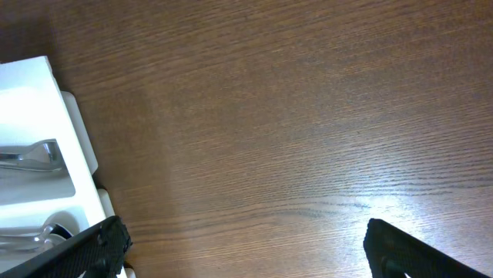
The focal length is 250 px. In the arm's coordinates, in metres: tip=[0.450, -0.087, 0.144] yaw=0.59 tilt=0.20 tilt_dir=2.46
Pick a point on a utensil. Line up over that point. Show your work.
Utensil: at (38, 157)
Spot straight below the gripper: (254, 137)
Gap right in the image ≈ -0.225 m
Gap up in the image ≈ -0.025 m
Image right, in the arm's axes = (cos(yaw), sin(yaw)) = (cos(0.59), sin(0.59)) = (0.831, 0.556)
Image up, in the arm's axes = (-sin(yaw), cos(yaw)) = (-0.556, 0.831)
Move = gap right × image right + gap up × image up = -0.225 × (0.831, 0.556) + (-0.025) × (-0.556, 0.831) = (-0.173, -0.146) m
Target = tip + move = (0.450, -0.087) + (-0.173, -0.146) = (0.277, -0.233) m
Length of the move = √((-0.173)² + (-0.146)²) = 0.226 m
Lined up already (within 0.02 m)? 0.226 ≥ 0.02, so no
